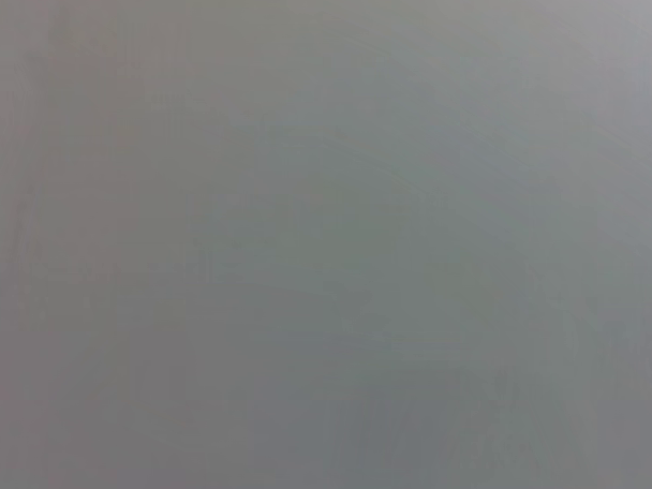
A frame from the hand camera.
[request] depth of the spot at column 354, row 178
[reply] approximately 0.532 meters
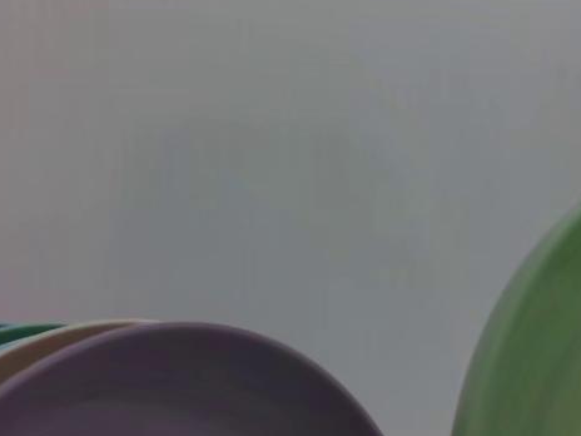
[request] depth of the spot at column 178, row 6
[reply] approximately 0.437 meters
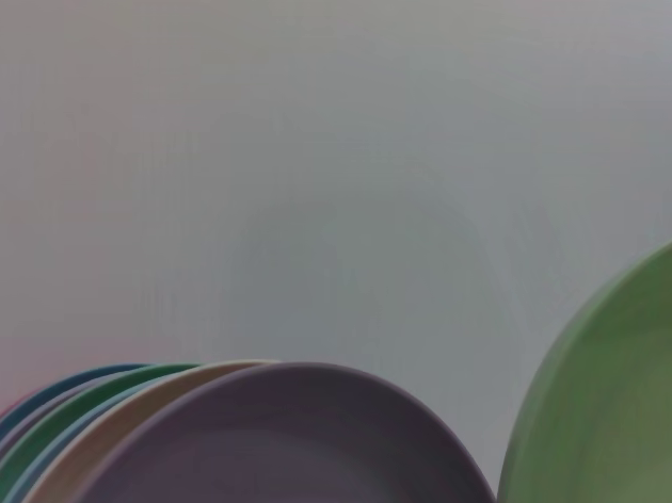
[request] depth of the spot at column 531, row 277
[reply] approximately 0.494 meters
